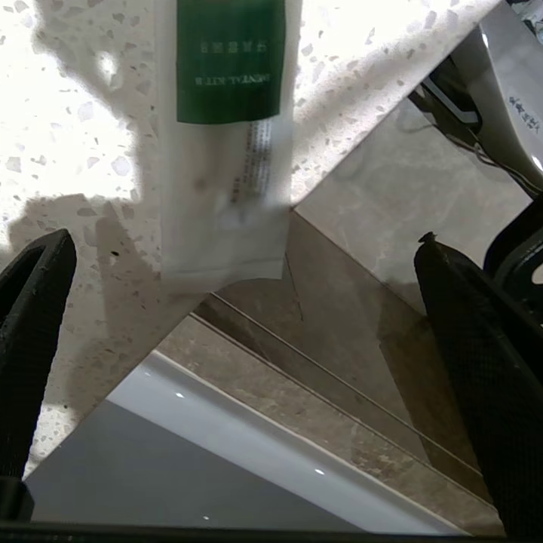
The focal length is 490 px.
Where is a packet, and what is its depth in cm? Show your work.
Location: (224, 173)
Opposite edges: (162, 146), (292, 146)
Apparent size = 292 - 162 = 130 px
Actual size ≈ 3.7 cm
Distance from the camera = focal length * actual size / apparent size = 490 * 3.7 / 130 = 13.9 cm
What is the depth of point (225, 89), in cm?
11.9
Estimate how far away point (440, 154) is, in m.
1.095
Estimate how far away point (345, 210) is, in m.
1.163
